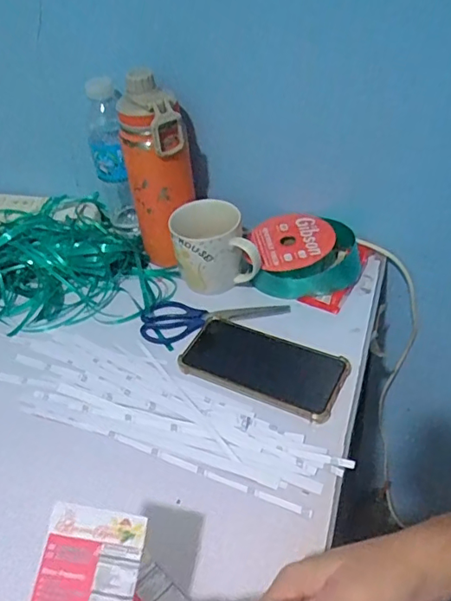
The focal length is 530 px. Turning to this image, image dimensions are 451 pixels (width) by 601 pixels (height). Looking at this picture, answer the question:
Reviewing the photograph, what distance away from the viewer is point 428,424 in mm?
887

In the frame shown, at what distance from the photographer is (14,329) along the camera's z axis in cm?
64.8

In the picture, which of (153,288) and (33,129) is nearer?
(153,288)

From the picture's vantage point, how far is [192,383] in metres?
0.552

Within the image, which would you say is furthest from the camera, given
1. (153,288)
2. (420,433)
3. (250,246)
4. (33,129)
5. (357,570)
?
(420,433)

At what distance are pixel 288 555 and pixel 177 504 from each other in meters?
0.104

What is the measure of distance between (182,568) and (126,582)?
4.74 inches

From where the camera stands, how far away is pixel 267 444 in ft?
1.614

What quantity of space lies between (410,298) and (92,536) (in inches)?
21.31

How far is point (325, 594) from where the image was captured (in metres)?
0.301

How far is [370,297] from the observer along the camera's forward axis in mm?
624

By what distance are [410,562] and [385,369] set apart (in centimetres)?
54.3

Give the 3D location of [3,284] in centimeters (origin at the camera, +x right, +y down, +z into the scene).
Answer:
(-28.7, -2.0, 68.3)

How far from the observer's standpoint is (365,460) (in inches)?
39.91

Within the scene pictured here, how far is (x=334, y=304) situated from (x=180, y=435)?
0.241 metres

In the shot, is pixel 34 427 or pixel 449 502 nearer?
pixel 34 427

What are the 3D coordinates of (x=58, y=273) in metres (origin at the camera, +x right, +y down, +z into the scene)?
(-0.216, -0.035, 0.685)

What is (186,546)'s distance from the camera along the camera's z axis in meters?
0.436

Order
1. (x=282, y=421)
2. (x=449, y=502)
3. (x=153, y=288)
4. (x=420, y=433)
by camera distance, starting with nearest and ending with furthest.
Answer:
(x=282, y=421)
(x=153, y=288)
(x=420, y=433)
(x=449, y=502)

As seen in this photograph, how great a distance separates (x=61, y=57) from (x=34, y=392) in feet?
1.287

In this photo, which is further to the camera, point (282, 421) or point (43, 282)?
point (43, 282)

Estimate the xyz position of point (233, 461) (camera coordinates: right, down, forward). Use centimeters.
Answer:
(0.7, 14.8, 48.5)

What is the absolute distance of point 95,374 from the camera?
22.76 inches
